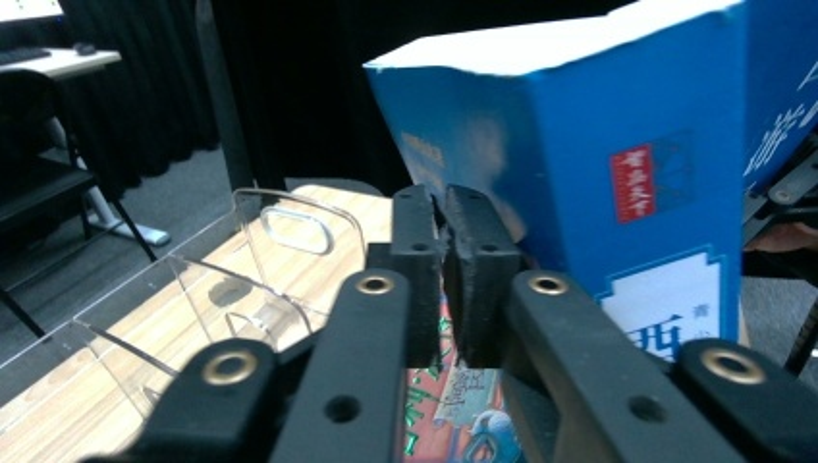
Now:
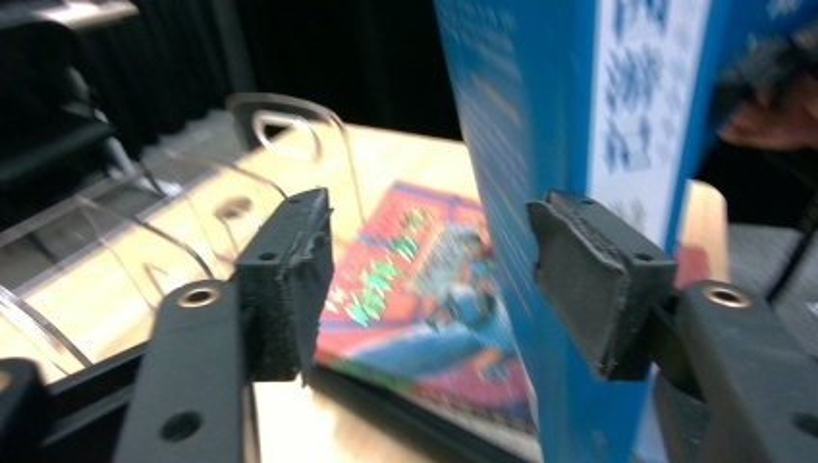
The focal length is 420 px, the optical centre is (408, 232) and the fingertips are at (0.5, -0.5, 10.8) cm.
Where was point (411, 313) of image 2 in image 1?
[445, 449]
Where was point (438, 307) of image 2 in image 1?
[474, 441]
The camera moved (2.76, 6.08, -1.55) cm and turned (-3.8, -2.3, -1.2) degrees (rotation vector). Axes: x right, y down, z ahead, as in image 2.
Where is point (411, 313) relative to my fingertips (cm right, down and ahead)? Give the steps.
Same point in image 1: (445, 449)
Lens distortion: small
With the camera's turn undone = (445, 449) rotated by (3.8, 2.3, 1.2) degrees = (456, 416)
Disparity in y = 416 − 313 = 103 px
Pixels from centre = 416 − 232 = 184 px
Depth = (focal length × move down − pixels from centre × move ahead) ÷ disparity = (420 × 6.08 − 184 × (-1.55)) ÷ 103 = (2553.6 − (-285.2)) ÷ 103 = 2838.8 ÷ 103 = 27.6 cm
Right of the camera = (x − centre x) × depth ÷ focal length = (411 − 408) × 27.6 ÷ 420 = 0.2 cm
Down from the camera = (y − centre y) × depth ÷ focal length = (313 − 232) × 27.6 ÷ 420 = 5.3 cm
From the fingertips = (right, down, depth) − fingertips = (0.2, 5.3, 27.6) − (0.5, -0.5, 10.8) = (-0.3, 5.8, 16.8) cm
Is that point where the fingertips would close? no
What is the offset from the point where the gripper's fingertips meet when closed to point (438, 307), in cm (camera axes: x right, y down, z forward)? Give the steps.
Same point in image 1: (474, 441)
Lens distortion: small
With the camera's turn undone = (474, 441) rotated by (3.8, 2.3, 1.2) degrees = (485, 410)
Disparity in y = 410 − 307 = 103 px
Pixels from centre = 410 − 232 = 178 px
Depth = (focal length × move down − pixels from centre × move ahead) ÷ disparity = (420 × 6.08 − 178 × (-1.55)) ÷ 103 = (2553.6 − (-275.9)) ÷ 103 = 2829.5 ÷ 103 = 27.5 cm
Right of the camera = (x − centre x) × depth ÷ focal length = (438 − 408) × 27.5 ÷ 420 = 2.0 cm
Down from the camera = (y − centre y) × depth ÷ focal length = (307 − 232) × 27.5 ÷ 420 = 4.9 cm
From the fingertips = (right, down, depth) − fingertips = (2.0, 4.9, 27.5) − (0.5, -0.5, 10.8) = (1.5, 5.4, 16.7) cm
Is that point where the fingertips would close? no
